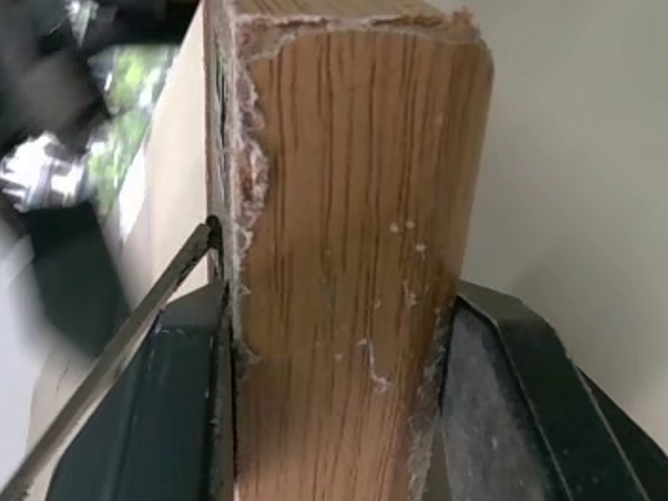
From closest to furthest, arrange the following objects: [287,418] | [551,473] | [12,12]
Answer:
1. [551,473]
2. [287,418]
3. [12,12]

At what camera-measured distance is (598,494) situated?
0.065 metres

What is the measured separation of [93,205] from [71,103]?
2.7 centimetres

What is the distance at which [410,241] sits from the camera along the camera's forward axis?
3.27 inches

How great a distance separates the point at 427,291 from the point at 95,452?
0.132ft

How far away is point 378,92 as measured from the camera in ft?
0.251

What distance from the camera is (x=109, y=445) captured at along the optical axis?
0.067 metres

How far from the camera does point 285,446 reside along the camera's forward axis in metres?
0.093

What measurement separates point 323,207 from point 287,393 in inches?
0.94

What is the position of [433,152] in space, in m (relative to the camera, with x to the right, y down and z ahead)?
(0.010, -0.010, 0.080)

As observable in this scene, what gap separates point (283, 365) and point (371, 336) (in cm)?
1.1

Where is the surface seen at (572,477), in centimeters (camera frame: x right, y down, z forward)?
(2.0, 2.0, 6.6)

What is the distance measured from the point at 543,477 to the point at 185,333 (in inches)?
1.58

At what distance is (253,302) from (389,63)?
1.15 inches

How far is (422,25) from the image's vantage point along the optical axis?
0.078 m

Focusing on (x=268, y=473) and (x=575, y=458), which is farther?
(x=268, y=473)

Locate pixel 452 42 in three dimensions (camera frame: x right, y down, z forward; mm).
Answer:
(12, -21, 77)

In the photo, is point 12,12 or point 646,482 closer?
point 646,482

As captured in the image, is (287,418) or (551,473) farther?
(287,418)

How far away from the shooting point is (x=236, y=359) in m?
0.085

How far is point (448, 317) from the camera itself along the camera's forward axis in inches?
3.53

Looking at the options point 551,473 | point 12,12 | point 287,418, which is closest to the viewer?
point 551,473

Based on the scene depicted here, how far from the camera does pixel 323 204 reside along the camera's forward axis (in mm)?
80
